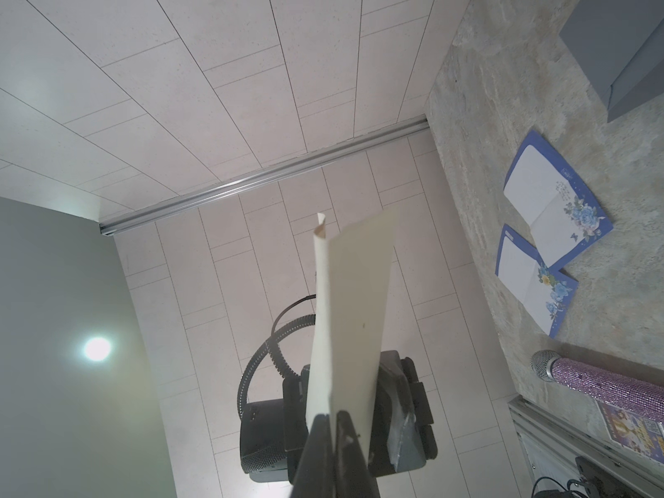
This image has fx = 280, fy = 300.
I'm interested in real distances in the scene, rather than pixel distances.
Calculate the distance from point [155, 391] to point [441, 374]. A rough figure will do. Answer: 777 mm.
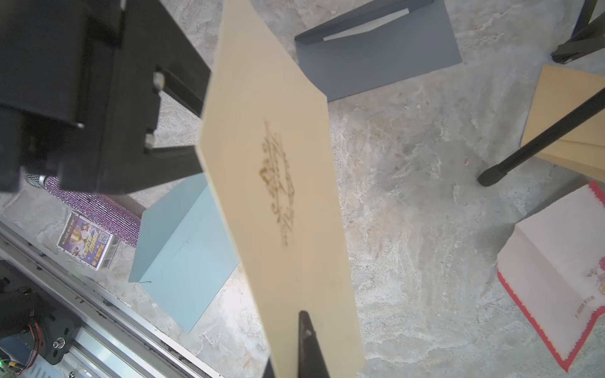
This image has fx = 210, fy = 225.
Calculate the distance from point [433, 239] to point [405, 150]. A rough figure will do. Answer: 120 mm.
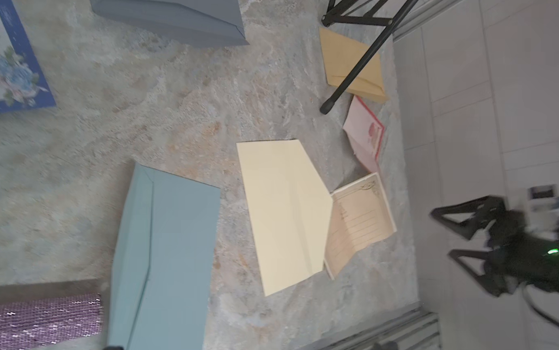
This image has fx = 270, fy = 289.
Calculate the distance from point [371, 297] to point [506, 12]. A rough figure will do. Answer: 652 mm.
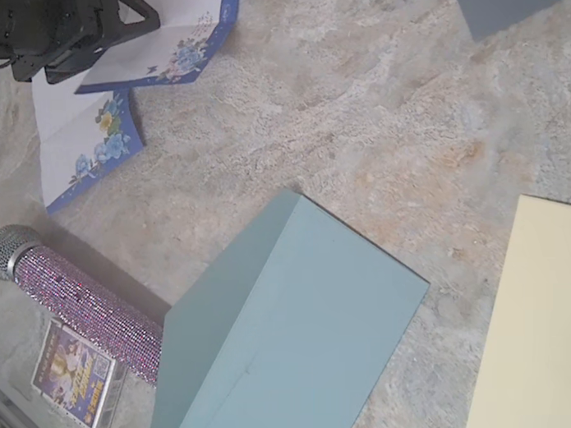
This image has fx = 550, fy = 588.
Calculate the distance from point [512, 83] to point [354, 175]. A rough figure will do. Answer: 121 mm.
